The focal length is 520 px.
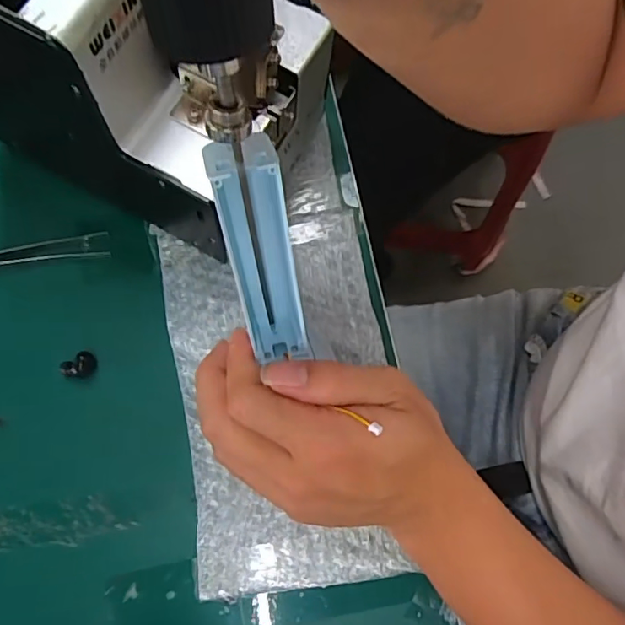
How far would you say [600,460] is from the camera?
1.018 ft

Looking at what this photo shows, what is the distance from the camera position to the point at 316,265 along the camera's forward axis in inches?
12.99

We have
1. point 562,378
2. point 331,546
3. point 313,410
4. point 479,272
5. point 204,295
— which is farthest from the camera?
point 479,272

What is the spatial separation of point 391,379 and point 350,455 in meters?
0.041

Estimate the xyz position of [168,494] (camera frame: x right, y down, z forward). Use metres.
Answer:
(-0.083, 0.104, 0.284)

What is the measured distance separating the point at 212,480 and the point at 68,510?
0.084 metres

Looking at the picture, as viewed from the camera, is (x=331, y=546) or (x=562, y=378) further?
(x=562, y=378)

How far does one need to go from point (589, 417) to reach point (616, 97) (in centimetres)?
17.9

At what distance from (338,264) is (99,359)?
159 millimetres

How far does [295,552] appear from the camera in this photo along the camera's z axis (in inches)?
10.92

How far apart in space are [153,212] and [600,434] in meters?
0.302

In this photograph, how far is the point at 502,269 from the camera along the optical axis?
3.757 feet

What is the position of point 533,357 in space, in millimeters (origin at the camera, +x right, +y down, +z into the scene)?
(182, 39, 442)

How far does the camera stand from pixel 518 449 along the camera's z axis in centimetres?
40.7

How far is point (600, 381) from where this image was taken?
1.072ft

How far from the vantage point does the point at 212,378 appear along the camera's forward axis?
240mm

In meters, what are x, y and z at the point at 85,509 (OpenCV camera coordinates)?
(-0.129, 0.112, 0.278)

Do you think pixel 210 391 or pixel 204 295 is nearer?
pixel 210 391

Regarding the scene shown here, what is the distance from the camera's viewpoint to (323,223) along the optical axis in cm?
34.2

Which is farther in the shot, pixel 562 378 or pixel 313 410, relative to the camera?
pixel 562 378

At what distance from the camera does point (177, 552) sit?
27.5 centimetres

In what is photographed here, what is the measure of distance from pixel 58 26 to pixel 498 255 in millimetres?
1049

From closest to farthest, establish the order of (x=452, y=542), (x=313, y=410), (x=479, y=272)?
(x=313, y=410) → (x=452, y=542) → (x=479, y=272)
